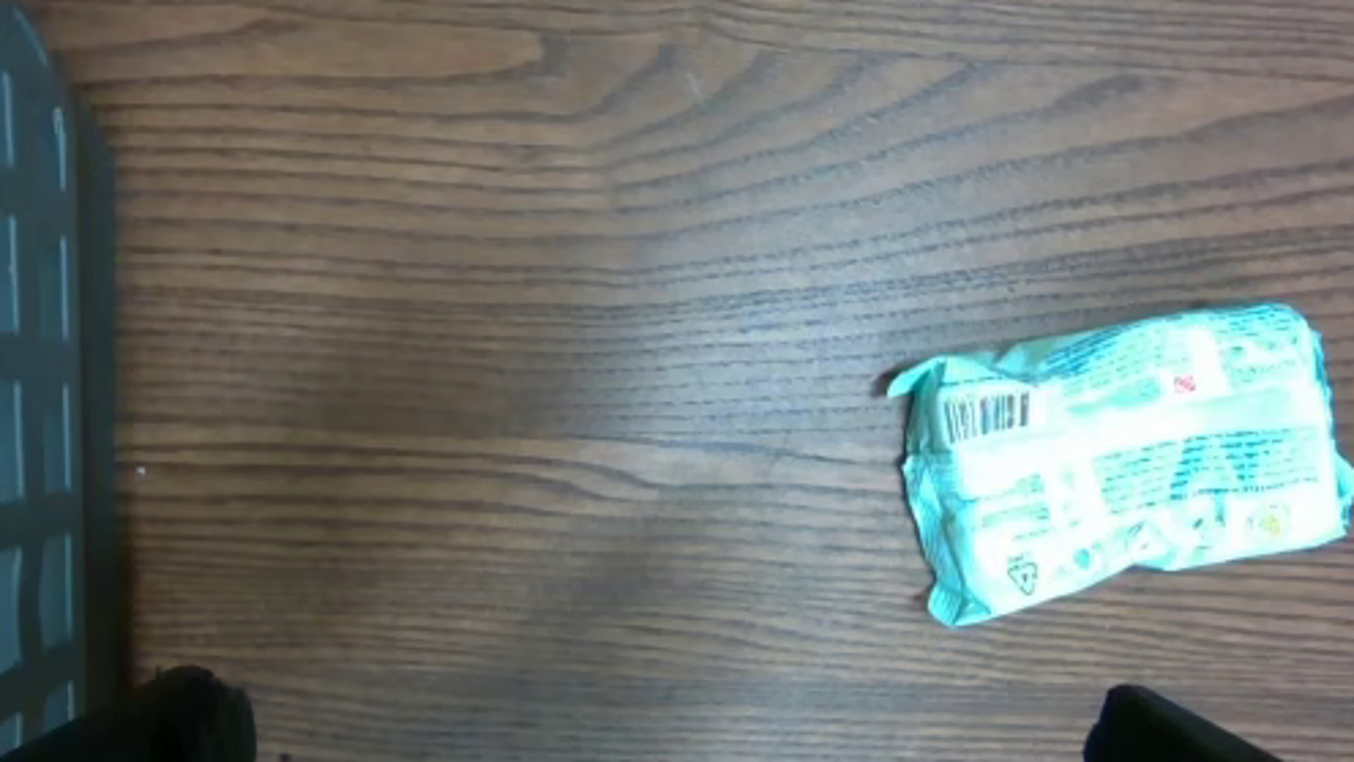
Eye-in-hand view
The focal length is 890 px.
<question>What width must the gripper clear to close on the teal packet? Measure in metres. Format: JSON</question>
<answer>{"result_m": 0.069}</answer>
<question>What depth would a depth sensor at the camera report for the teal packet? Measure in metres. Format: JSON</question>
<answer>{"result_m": 0.249}</answer>
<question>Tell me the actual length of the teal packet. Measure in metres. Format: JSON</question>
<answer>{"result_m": 0.120}</answer>
